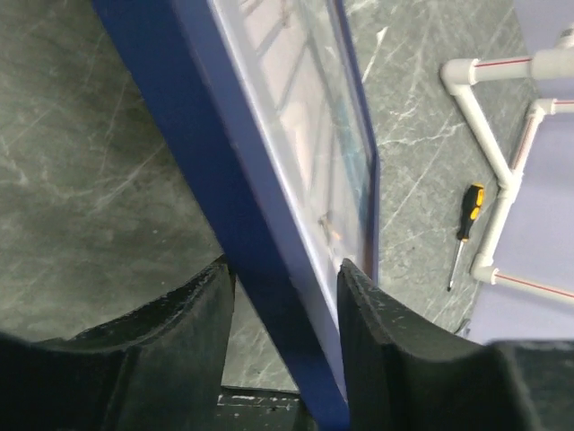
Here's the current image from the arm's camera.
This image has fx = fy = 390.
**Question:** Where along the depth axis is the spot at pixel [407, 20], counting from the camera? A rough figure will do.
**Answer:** It's about 47 centimetres away.

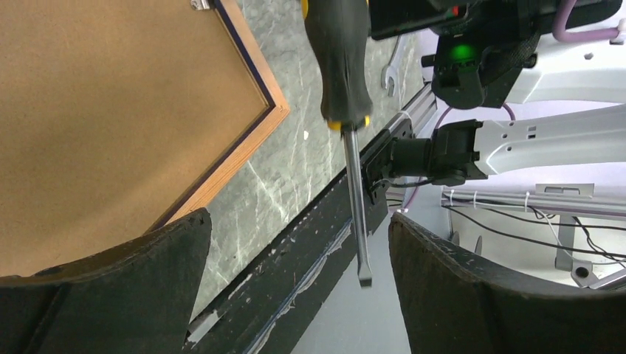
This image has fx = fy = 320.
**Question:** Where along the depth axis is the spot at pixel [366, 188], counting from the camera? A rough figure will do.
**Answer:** It's about 48 centimetres away.

